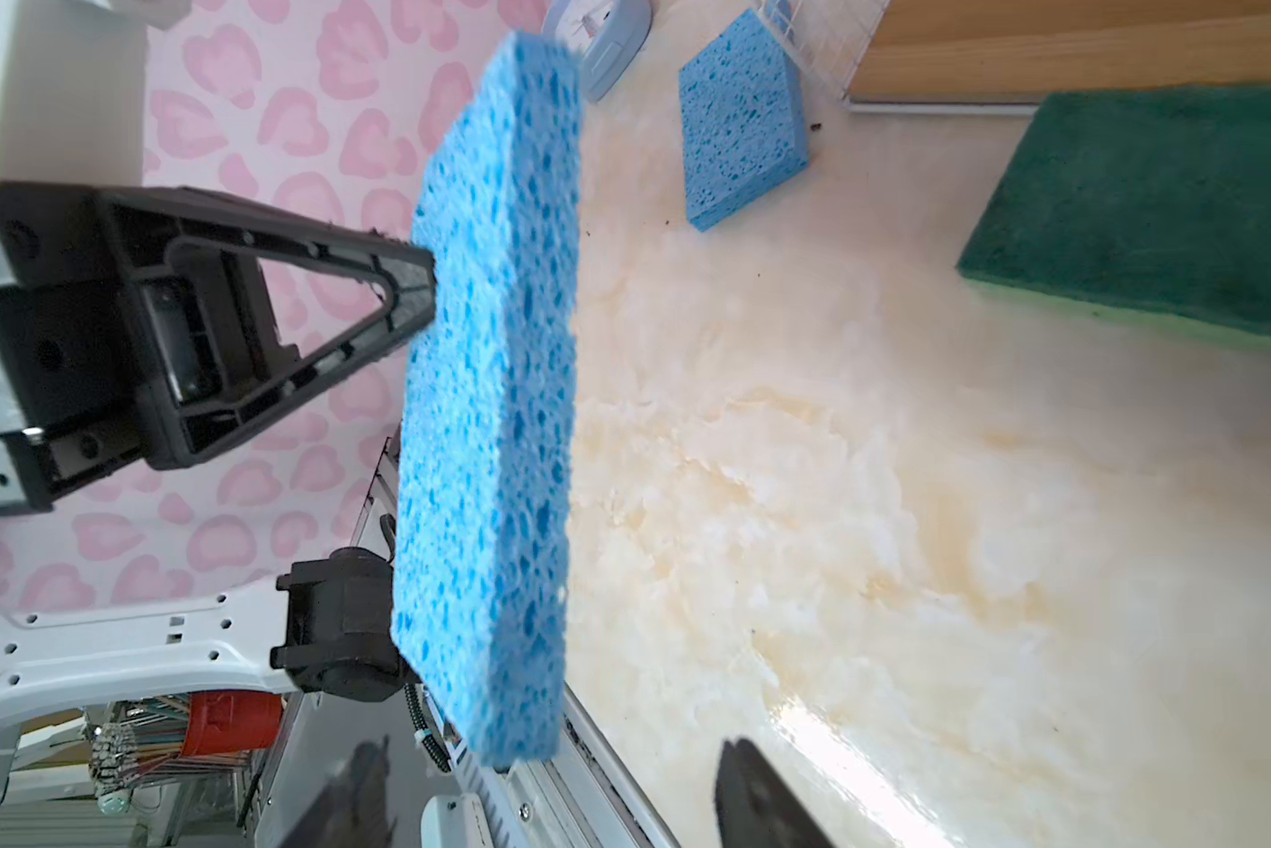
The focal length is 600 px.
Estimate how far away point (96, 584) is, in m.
0.65
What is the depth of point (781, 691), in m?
0.28
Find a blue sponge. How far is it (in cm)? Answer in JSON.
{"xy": [484, 475], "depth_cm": 11.7}
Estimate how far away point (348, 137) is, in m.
0.62
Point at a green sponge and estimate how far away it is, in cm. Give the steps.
Location: (1209, 205)
Endpoints: (1186, 87), (1186, 319)
Apparent size = 319 - 87 = 232 px
Actual size ≈ 7.5 cm
Depth = focal length * actual size / apparent size = 600 * 7.5 / 232 = 19.4 cm
